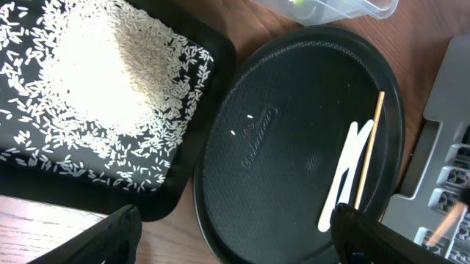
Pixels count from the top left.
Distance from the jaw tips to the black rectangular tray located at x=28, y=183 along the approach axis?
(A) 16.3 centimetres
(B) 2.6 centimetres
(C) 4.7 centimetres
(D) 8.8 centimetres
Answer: (D) 8.8 centimetres
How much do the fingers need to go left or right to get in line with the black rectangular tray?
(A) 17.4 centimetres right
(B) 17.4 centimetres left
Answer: (B) 17.4 centimetres left
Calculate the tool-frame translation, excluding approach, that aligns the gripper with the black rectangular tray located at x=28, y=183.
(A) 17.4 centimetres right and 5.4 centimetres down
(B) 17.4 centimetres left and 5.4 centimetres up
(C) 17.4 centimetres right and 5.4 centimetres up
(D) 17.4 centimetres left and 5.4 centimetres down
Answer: (D) 17.4 centimetres left and 5.4 centimetres down
